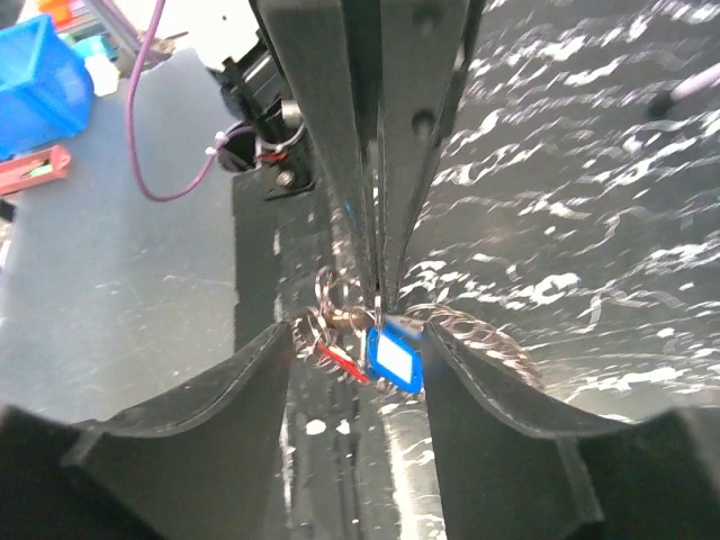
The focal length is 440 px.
Q: please estimate depth for the point at [51, 110]
I need it in cm. Reply in plain English.
A: The distance between the lens and the point at [51, 110] is 67.3 centimeters.
Q: What's the as-the-crow-flies distance from the point at [588, 42] to the point at [618, 357] (cm)? Reply in plain English.
A: The segment joining the point at [588, 42] and the point at [618, 357] has a length of 38.6 centimeters.
Q: Taking the point at [565, 297] as the closer one, how much farther is the point at [588, 42] (cm)? Reply in plain English.
A: From the viewpoint, the point at [588, 42] is farther than the point at [565, 297] by approximately 11.5 centimeters.
Q: Please determine how far apart the point at [565, 297] and the point at [225, 206] are. I need it in cm. Reply in plain English.
A: The distance separating the point at [565, 297] and the point at [225, 206] is roughly 41.4 centimeters.
Q: How far is the point at [618, 357] from where the picture was taken (cm)? Reply in plain English.
A: From where the picture was taken, the point at [618, 357] is about 37.9 centimeters away.
Q: How far does the camera sit from the point at [225, 206] (cm)? Reply in plain English.
A: The point at [225, 206] lies at roughly 57.0 centimeters from the camera.
Q: The point at [77, 183] and the point at [204, 307]: which one is nearer to the camera? Reply in plain English.
A: Between the point at [77, 183] and the point at [204, 307], the one that comes first in depth is the point at [204, 307].
Q: Please compute the straight-line distance between the point at [77, 183] and the point at [51, 110]. I need it in cm. Reply in plain English.
A: The distance separating the point at [77, 183] and the point at [51, 110] is roughly 12.1 centimeters.
